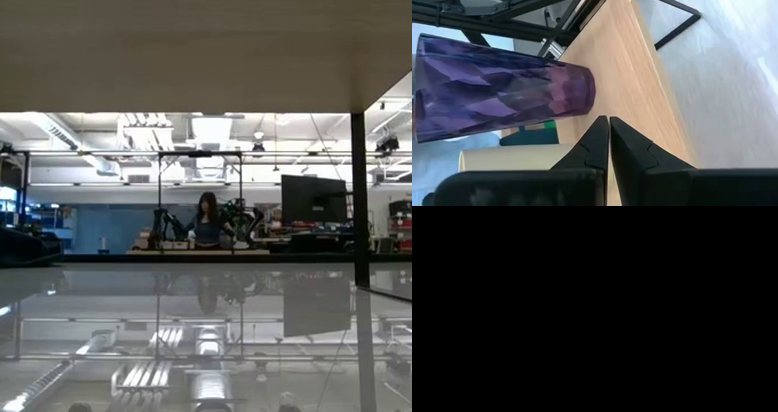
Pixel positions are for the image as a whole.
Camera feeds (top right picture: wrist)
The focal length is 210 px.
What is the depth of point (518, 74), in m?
0.198
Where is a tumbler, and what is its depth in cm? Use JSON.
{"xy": [504, 99], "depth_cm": 19.0}
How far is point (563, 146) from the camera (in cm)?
20.6
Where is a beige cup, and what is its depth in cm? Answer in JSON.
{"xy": [504, 161], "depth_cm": 16.7}
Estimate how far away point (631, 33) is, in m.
0.195
